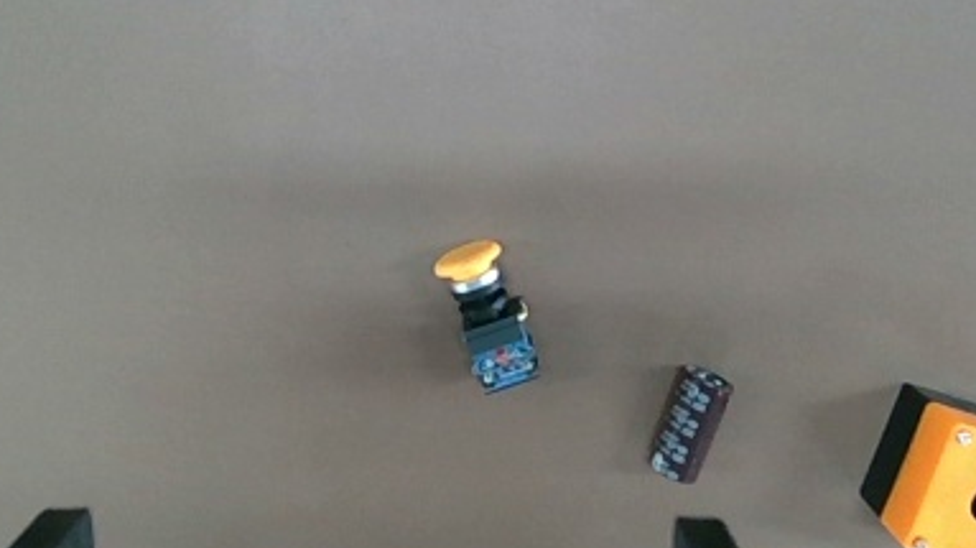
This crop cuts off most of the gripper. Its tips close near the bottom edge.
For the fingers to line up with the button located at x=488, y=319, the hand should shift 1.2 inches to the right.
Along the tool axis, the button located at x=488, y=319 sits beyond the tool tip by 14.9 inches.
